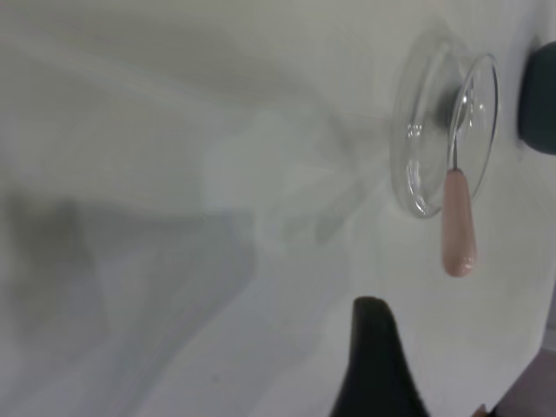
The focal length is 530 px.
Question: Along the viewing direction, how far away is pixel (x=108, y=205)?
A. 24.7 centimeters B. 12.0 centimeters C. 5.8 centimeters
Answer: B. 12.0 centimeters

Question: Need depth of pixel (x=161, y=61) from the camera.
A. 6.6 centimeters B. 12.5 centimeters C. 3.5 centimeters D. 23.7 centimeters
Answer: B. 12.5 centimeters

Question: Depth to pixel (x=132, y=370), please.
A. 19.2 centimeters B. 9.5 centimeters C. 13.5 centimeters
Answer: C. 13.5 centimeters

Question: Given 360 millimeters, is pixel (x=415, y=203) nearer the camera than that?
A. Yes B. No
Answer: A. Yes

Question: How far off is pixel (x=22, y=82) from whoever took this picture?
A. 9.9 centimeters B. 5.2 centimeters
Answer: A. 9.9 centimeters

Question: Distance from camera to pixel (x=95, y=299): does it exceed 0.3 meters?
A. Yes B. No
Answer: B. No

